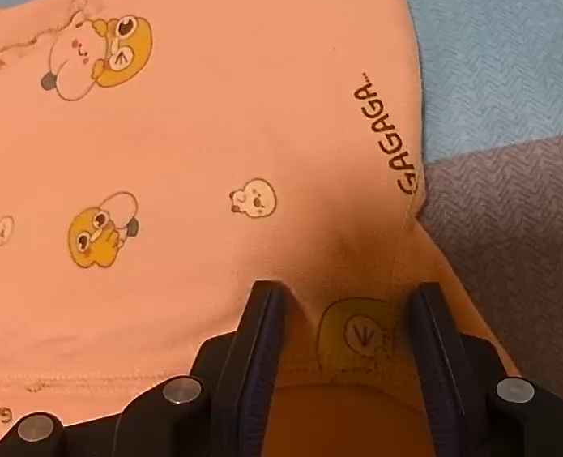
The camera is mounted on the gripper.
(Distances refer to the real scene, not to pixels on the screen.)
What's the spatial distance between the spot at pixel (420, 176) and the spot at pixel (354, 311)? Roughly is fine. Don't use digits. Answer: Four centimetres
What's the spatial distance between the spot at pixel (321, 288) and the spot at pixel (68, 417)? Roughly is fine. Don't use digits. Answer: Eight centimetres
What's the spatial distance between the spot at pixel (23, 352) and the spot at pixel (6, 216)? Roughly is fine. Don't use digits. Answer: Five centimetres
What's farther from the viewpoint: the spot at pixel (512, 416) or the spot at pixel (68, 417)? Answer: The spot at pixel (68, 417)
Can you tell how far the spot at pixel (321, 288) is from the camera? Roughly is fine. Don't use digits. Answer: Twelve centimetres
